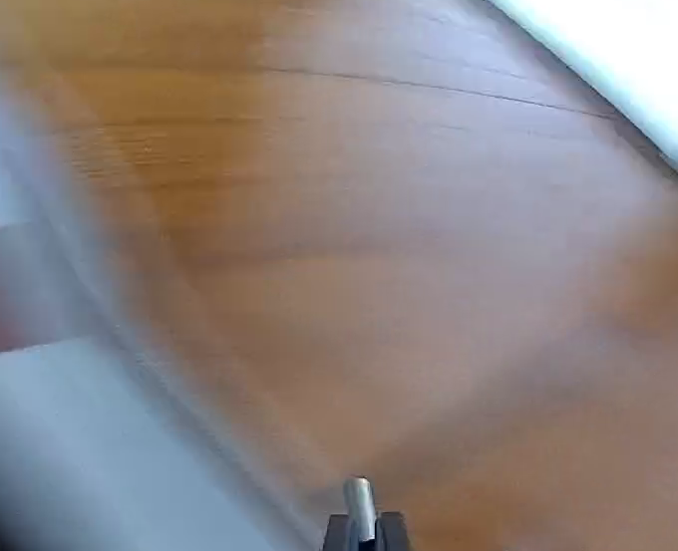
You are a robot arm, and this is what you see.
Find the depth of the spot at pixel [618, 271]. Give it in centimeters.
61.4

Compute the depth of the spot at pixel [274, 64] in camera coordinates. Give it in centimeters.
56.5

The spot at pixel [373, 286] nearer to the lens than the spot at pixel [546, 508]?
No

